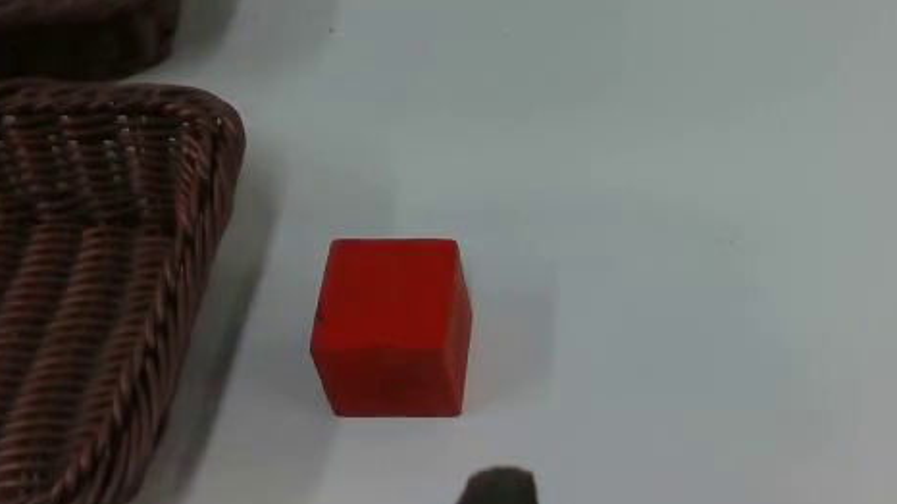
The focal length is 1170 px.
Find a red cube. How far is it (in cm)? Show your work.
Location: (391, 329)
Edges: (391, 241), (391, 414)
Span in the image = 414 - 241 = 173 px
Actual span ≈ 6.6 cm
Depth = focal length · actual span / span in the image = 1170 · 6.6 / 173 = 44.6 cm
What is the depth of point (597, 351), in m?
0.463
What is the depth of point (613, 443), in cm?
43.6
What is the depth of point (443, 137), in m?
0.540
